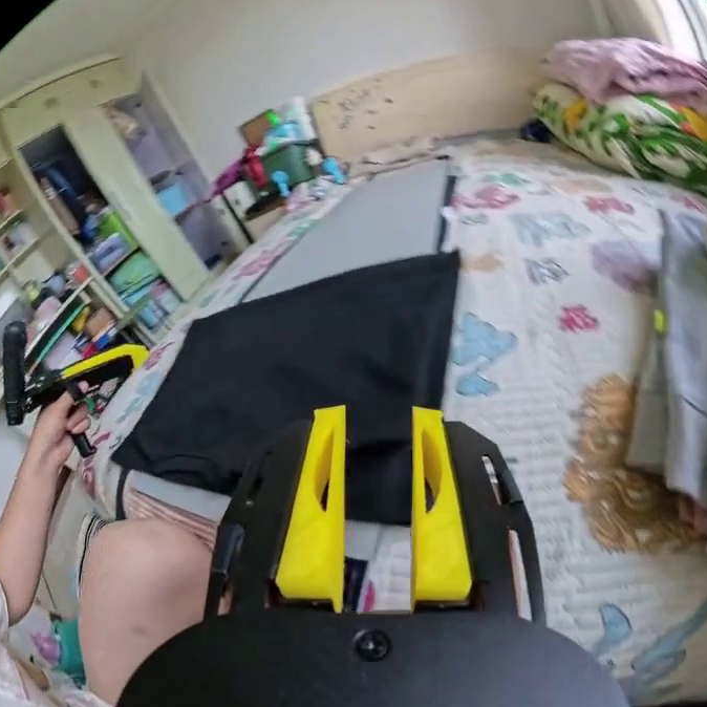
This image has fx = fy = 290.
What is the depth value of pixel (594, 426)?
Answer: Its depth is about 20.2 cm.
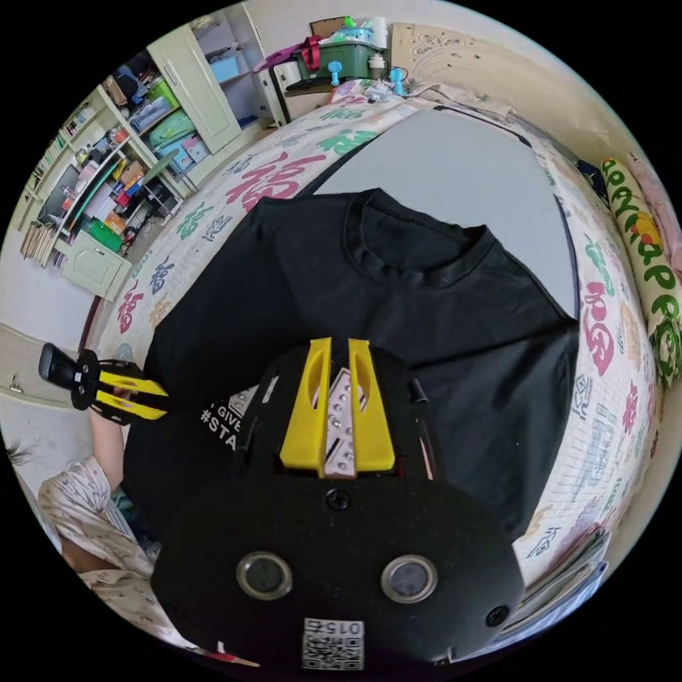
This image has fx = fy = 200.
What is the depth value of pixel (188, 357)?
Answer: Its depth is about 25.8 cm.
